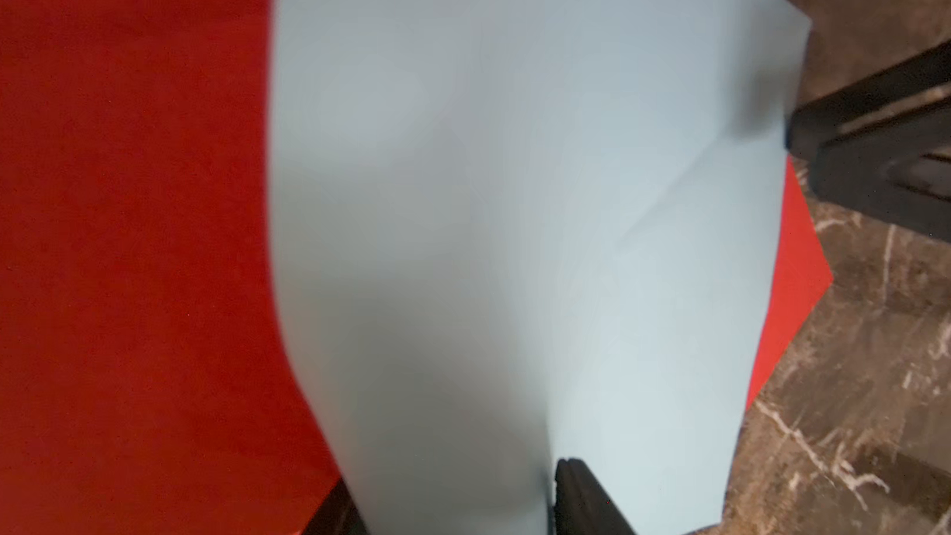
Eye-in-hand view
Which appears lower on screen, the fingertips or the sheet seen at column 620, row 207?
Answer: the fingertips
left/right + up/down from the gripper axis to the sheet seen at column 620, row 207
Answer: 42 mm to the right; 50 mm up
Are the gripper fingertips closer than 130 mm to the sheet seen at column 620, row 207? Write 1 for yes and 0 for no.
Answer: 1
